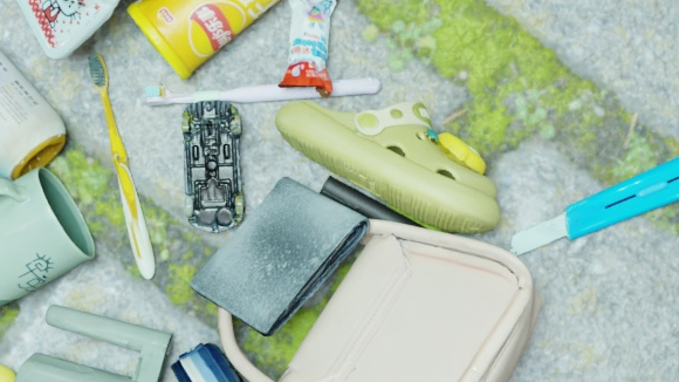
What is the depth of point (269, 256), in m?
0.812
